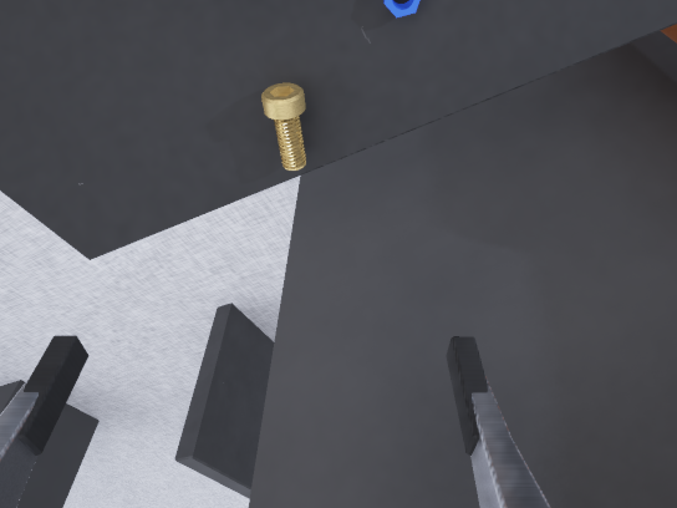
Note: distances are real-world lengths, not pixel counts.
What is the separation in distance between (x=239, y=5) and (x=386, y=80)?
0.07 meters

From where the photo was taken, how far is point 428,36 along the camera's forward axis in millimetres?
181

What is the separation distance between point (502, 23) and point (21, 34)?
201 millimetres

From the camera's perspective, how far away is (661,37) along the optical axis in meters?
0.50

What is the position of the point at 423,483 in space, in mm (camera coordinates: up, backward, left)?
(-160, -327, -60)

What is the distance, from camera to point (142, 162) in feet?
0.77

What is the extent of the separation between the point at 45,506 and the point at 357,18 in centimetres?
220.3

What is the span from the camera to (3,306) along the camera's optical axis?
145.9cm

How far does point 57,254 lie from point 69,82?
49.42 inches

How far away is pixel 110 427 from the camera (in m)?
2.12

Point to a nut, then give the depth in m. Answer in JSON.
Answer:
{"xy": [408, 5], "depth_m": 0.168}

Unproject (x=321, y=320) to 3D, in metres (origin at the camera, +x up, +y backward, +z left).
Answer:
(-0.068, -0.471, 0.017)

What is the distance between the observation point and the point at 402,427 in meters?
0.36

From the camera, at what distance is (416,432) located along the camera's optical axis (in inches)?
13.87

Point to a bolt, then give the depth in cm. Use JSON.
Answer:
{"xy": [286, 121], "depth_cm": 19.7}

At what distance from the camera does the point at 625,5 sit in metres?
0.17
